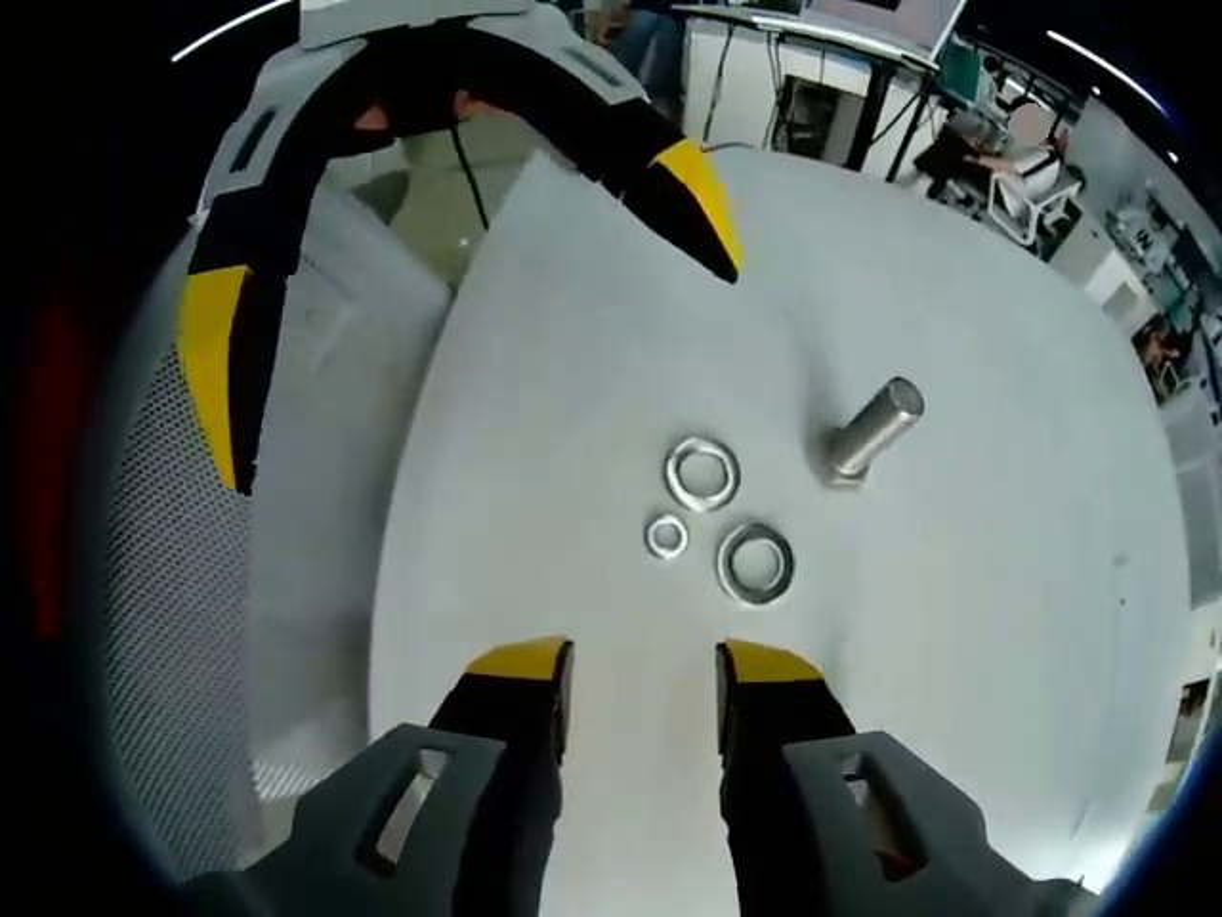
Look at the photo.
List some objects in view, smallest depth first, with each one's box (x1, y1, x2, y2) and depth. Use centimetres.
silver metal bolt: [823, 376, 924, 485], 12.2 cm
metal washer: [716, 522, 794, 608], 17.2 cm
metal washer: [664, 436, 739, 512], 17.7 cm

